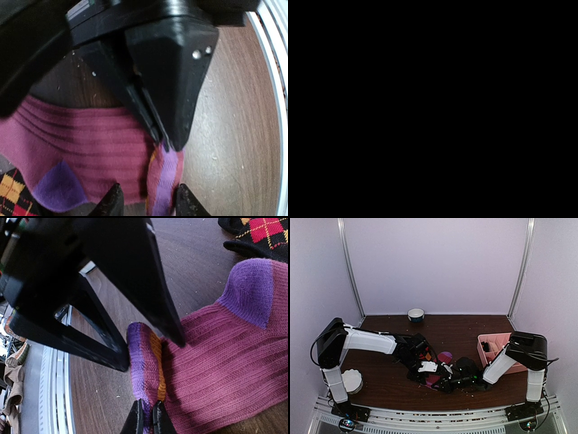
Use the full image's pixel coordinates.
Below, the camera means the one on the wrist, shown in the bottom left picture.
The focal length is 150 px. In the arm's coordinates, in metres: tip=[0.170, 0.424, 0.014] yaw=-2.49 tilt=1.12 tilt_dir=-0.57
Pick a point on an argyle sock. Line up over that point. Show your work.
Argyle sock: pixel (261, 231)
Going straight down, the gripper lands at: (157, 407)
Error right in the image ≈ 0.131 m
Error up in the image ≈ 0.115 m
Image right, in the arm's axes = (cos(yaw), sin(yaw)) = (cos(-2.49), sin(-2.49)) = (-0.795, -0.606)
Image up, in the arm's axes = (-sin(yaw), cos(yaw)) = (0.606, -0.795)
Move = error right × image right + error up × image up = 0.131 × (-0.795, -0.606) + 0.115 × (0.606, -0.795) = (-0.034, -0.171) m
Target = tip + move = (0.170, 0.424) + (-0.034, -0.171) = (0.136, 0.253) m
Length of the move = √((-0.034)² + (-0.171)²) = 0.174 m
Lined up before moving (within 0.02 m)? 0.174 ≥ 0.02, so no
